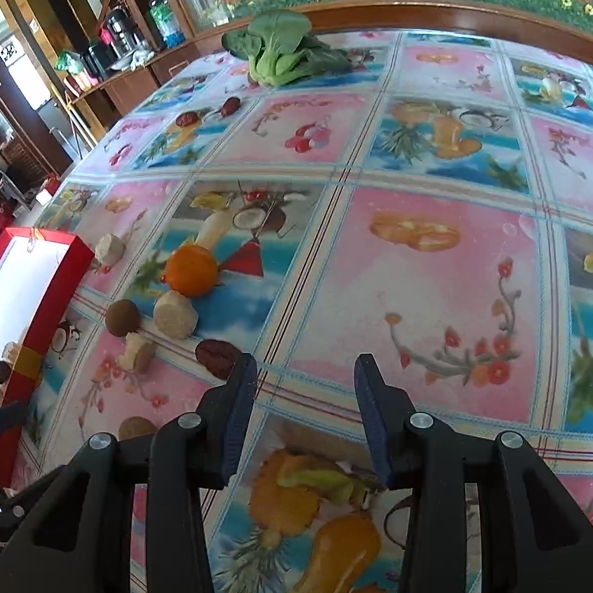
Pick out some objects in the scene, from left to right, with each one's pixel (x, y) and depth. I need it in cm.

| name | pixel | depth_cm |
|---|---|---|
| black coffee maker | [97, 60] | 104.2 |
| brown round nut | [123, 317] | 17.5 |
| brown round nut | [132, 427] | 13.2 |
| brown round nut | [186, 119] | 32.8 |
| orange fruit | [191, 271] | 17.0 |
| brown round nut | [219, 357] | 14.7 |
| brown round nut | [232, 104] | 31.4 |
| green bok choy | [279, 47] | 28.7 |

